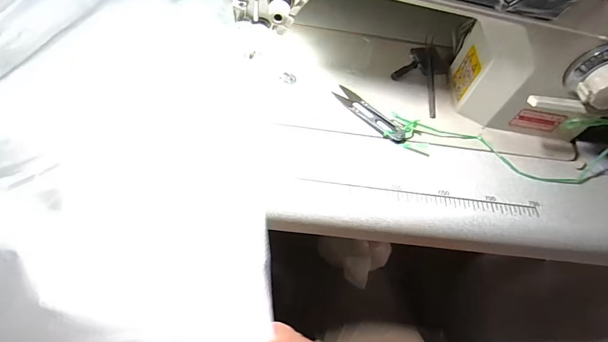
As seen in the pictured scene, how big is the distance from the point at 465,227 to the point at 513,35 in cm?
18.6

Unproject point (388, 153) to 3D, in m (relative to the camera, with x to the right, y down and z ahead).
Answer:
(0.090, -0.019, 0.381)

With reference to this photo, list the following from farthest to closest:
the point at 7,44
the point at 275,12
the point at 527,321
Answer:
the point at 527,321
the point at 7,44
the point at 275,12

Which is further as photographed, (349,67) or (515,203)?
(349,67)

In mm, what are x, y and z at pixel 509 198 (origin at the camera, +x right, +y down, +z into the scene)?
(213, 29, 368)

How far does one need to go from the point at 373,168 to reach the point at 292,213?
0.319 feet

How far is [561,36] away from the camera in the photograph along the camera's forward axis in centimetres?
34.0

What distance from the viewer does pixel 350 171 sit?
1.220 feet

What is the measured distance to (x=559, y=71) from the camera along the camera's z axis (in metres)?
0.347

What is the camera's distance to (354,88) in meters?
0.426

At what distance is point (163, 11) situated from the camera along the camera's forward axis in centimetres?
39.2

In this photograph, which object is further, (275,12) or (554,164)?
(554,164)

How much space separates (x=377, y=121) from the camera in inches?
15.83

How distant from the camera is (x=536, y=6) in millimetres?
290

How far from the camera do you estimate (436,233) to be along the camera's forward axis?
1.166ft

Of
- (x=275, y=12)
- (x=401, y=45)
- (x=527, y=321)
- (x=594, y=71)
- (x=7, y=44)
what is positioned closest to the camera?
(x=275, y=12)

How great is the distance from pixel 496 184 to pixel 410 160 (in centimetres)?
9.4

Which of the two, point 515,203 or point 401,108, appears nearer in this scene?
point 515,203

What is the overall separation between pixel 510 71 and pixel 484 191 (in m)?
0.124

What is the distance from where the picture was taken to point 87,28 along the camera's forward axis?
1.167 feet

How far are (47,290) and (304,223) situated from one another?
20.9cm

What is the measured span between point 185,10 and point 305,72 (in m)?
0.153

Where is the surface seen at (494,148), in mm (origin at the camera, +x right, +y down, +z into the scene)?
(216, -25, 403)
